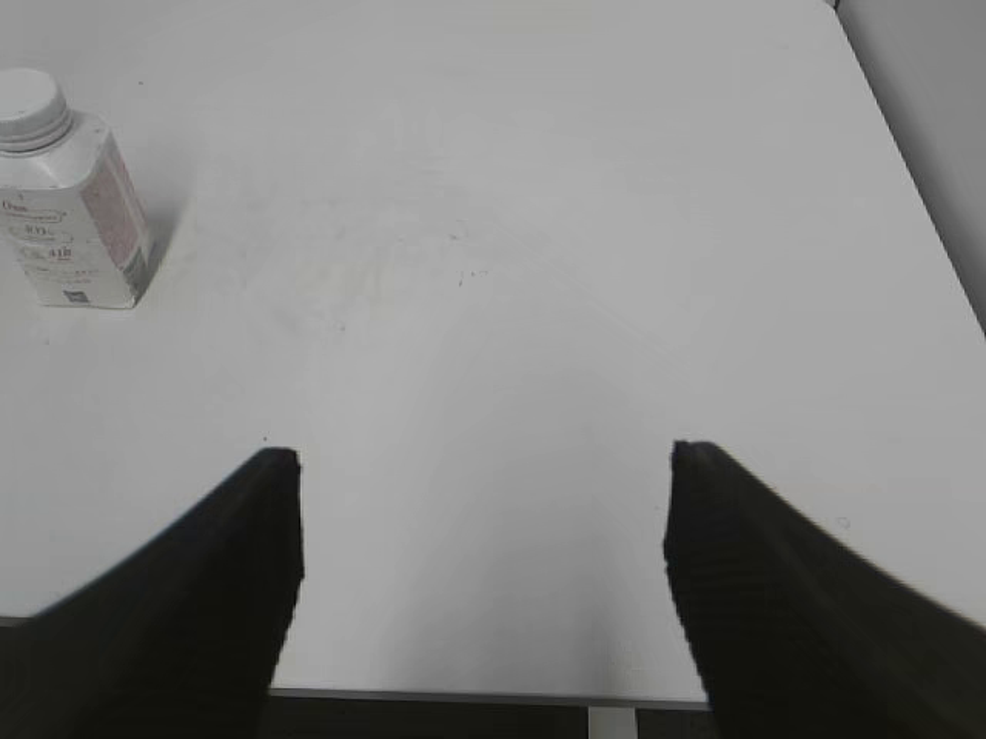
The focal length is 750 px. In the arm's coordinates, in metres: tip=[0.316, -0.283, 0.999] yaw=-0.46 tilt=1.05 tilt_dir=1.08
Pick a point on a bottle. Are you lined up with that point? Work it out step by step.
Bottle: pixel (73, 224)
Spot straight below the gripper: (451, 738)
Error right in the image: about -0.189 m
Error up in the image: about 0.220 m
Image right, in the arm's axes = (cos(yaw), sin(yaw)) = (cos(-0.46), sin(-0.46)) = (0.896, -0.444)
Image up, in the arm's axes = (-sin(yaw), cos(yaw)) = (0.444, 0.896)
Move = error right * image right + error up * image up = -0.189 * (0.896, -0.444) + 0.220 * (0.444, 0.896) = (-0.072, 0.281) m
New position = tip + move = (0.316, -0.283) + (-0.072, 0.281) = (0.244, -0.002) m
Distance to move = sqrt((-0.072)^2 + 0.281^2) = 0.290 m
Lined up (within 0.02 m)? 0.290 >= 0.02, so no
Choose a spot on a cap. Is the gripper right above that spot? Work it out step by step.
Cap: pixel (36, 116)
Spot straight below the gripper: (451, 738)
Error right in the image: about -0.191 m
Error up in the image: about 0.236 m
Image right, in the arm's axes = (cos(yaw), sin(yaw)) = (cos(-0.46), sin(-0.46)) = (0.896, -0.444)
Image up, in the arm's axes = (-sin(yaw), cos(yaw)) = (0.444, 0.896)
Move = error right * image right + error up * image up = -0.191 * (0.896, -0.444) + 0.236 * (0.444, 0.896) = (-0.066, 0.296) m
New position = tip + move = (0.316, -0.283) + (-0.066, 0.296) = (0.250, 0.013) m
Distance to move = sqrt((-0.066)^2 + 0.296^2) = 0.303 m
Lined up (within 0.02 m)? 0.303 >= 0.02, so no
